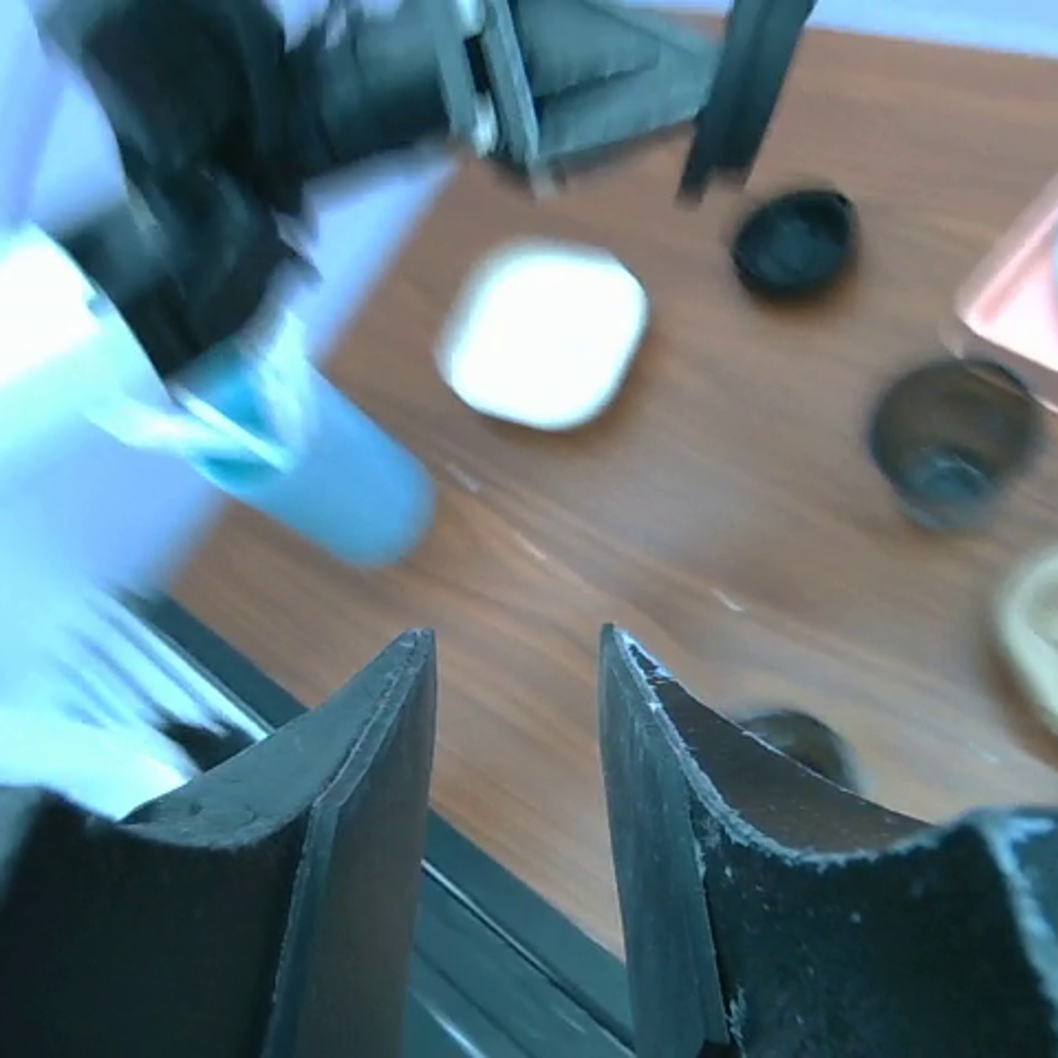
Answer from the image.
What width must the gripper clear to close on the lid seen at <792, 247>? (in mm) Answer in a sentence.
The lid seen at <792, 247> is approximately 85 mm in width.
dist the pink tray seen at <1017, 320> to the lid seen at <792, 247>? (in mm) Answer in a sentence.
The lid seen at <792, 247> lies at a distance from the pink tray seen at <1017, 320> of about 163 mm.
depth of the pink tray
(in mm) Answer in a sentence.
The distance between the lens and the pink tray is 554 mm.
